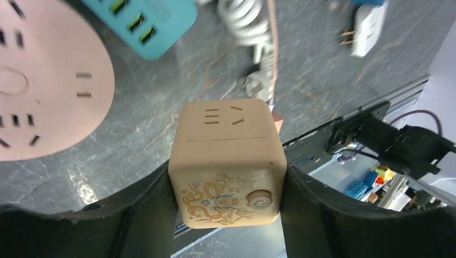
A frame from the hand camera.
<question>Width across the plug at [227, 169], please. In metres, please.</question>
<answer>Roughly 0.054 metres</answer>
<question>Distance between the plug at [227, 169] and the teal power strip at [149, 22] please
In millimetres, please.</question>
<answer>Roughly 101 millimetres</answer>
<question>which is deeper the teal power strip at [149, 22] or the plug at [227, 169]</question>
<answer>The teal power strip</answer>
